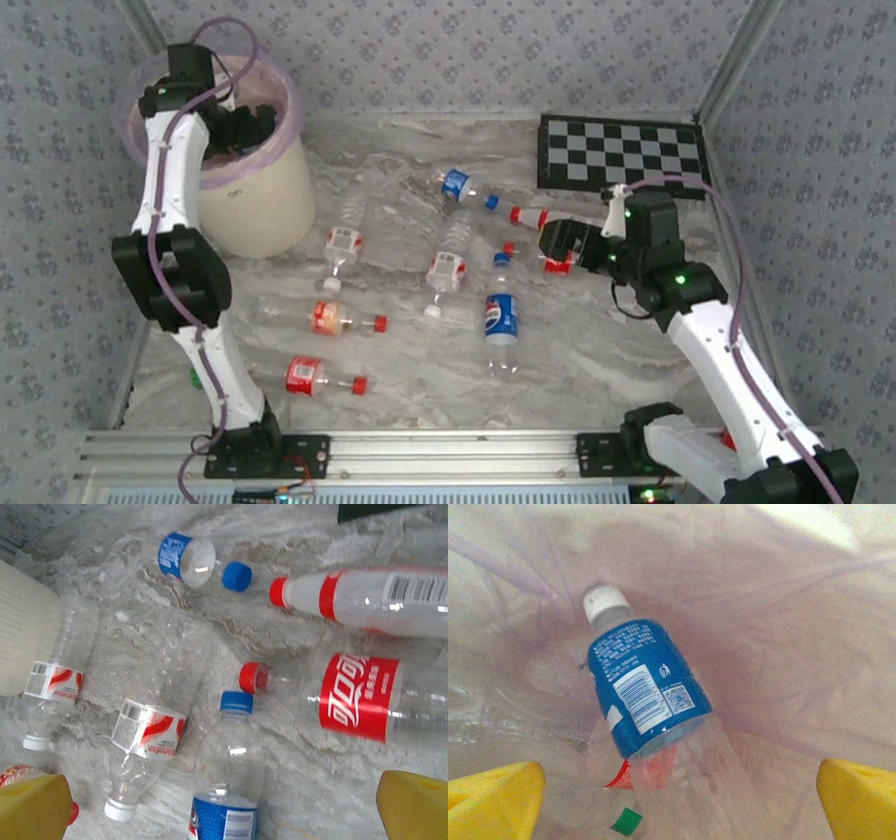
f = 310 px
Query: Quick one: the marbled desk at column 308, row 791 nearer the lens than the point at column 60, row 631?
(A) No (B) Yes
Result: (B) Yes
Query: Quick one: the point at column 214, row 522 nearer the lens than the point at column 350, row 716?
(A) No (B) Yes
Result: (A) No
Query: Quick one: the point at column 357, row 541 nearer the lens than the point at column 429, row 765?
(A) No (B) Yes
Result: (A) No
Query: i need the depth for the point at column 292, row 827
(A) 47.9 cm (B) 14.8 cm (C) 26.6 cm
Result: (C) 26.6 cm
